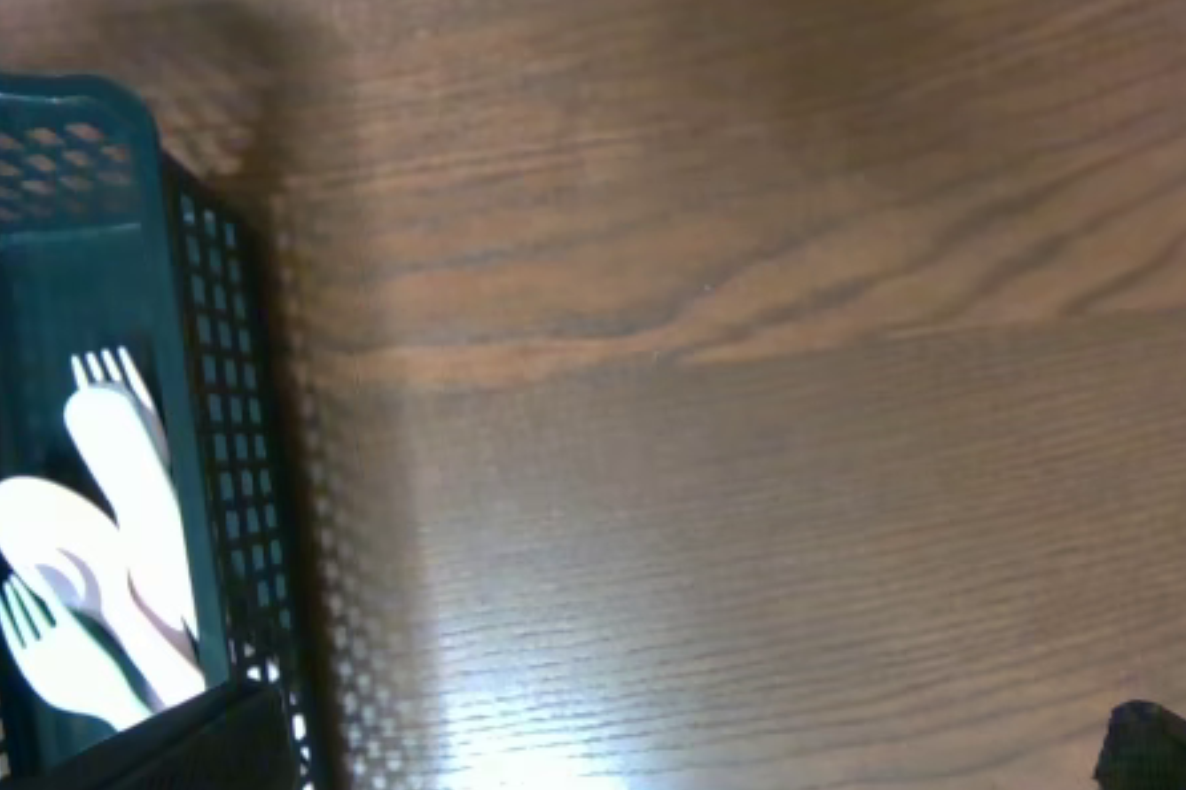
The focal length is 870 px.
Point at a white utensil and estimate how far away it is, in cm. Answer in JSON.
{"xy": [70, 671], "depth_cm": 28.7}
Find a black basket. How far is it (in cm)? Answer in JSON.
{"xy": [41, 246], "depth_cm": 31.0}
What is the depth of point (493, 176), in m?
0.32
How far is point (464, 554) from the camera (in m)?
0.32
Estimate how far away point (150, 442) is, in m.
0.30
